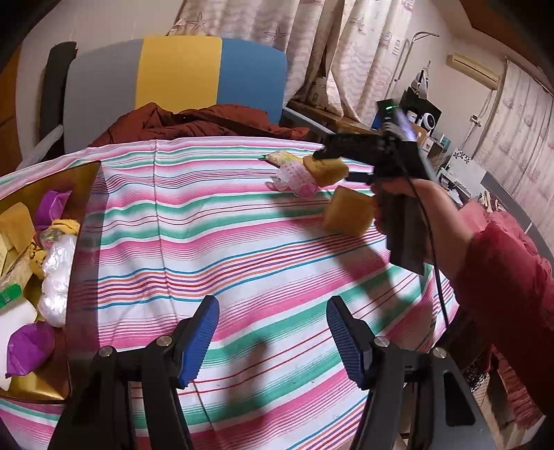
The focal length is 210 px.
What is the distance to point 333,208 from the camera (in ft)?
0.838

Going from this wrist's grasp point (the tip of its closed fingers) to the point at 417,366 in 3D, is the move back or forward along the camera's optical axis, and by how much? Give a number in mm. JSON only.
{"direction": "back", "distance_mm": 72}

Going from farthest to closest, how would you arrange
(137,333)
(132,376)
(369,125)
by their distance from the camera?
(369,125) → (137,333) → (132,376)

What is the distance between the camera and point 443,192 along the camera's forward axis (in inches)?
5.80

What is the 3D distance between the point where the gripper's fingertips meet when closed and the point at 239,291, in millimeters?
57

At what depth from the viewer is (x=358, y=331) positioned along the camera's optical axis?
8.1 cm

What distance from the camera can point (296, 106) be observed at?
1135mm

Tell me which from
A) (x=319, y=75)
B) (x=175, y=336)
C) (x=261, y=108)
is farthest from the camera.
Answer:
(x=319, y=75)

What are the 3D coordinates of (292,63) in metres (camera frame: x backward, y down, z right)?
(-0.899, -1.019, 0.117)

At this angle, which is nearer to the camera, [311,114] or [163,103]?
[163,103]

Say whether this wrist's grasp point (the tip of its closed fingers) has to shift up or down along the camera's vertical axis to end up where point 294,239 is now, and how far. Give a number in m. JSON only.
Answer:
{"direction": "up", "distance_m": 0.038}

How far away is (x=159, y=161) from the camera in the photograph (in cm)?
30.8

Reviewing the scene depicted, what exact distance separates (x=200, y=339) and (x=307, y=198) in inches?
10.80

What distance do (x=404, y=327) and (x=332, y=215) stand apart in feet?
0.526

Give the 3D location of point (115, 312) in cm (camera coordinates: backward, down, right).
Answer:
(-13.2, 5.7, -12.8)

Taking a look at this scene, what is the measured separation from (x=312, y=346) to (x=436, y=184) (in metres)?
0.185

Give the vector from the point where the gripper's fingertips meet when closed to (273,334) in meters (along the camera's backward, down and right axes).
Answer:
(-0.026, 0.038, 0.001)

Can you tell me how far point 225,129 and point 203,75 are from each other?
0.469 meters

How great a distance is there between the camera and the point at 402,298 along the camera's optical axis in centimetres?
21.3

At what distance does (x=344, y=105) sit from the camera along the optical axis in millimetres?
1169

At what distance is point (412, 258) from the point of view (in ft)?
0.573

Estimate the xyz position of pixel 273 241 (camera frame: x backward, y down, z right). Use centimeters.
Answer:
(-23.2, -0.1, 0.2)

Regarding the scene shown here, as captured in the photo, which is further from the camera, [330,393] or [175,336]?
[330,393]

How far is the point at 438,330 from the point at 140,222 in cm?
38.0

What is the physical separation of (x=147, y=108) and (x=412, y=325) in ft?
2.437

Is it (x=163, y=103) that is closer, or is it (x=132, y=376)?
(x=132, y=376)

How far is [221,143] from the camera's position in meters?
0.405
